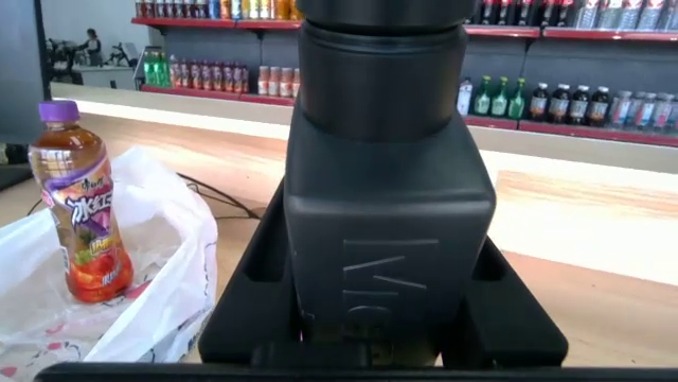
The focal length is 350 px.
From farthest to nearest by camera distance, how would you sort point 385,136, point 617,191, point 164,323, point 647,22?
point 647,22
point 617,191
point 164,323
point 385,136

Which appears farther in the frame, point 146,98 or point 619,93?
point 619,93

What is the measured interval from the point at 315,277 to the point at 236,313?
0.019m

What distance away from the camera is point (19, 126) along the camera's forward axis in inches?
22.25

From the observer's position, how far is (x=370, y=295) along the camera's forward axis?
0.229ft

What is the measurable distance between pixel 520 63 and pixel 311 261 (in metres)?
1.893

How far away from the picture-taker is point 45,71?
1.829ft

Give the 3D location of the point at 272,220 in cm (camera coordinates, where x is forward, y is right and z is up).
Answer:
(9.6, -1.8, -0.8)

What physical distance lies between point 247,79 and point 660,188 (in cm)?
186.9

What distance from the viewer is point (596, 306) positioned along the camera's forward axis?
1.341 ft

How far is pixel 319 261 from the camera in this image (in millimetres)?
63

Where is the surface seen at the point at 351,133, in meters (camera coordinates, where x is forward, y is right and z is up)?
(0.065, 0.002, 0.011)

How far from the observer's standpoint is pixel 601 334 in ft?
1.212

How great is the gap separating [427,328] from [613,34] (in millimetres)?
1769

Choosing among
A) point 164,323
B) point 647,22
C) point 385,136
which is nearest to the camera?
point 385,136

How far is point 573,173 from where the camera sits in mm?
356

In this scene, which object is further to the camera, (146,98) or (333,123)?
(146,98)

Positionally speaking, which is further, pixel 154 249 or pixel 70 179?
pixel 154 249

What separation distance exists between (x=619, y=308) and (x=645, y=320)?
2.4 cm

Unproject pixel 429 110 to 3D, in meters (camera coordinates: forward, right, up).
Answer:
(0.063, 0.017, 0.015)

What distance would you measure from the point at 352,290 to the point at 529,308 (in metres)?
0.039

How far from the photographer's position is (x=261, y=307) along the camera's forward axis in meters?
0.072

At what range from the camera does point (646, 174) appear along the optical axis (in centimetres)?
33.8
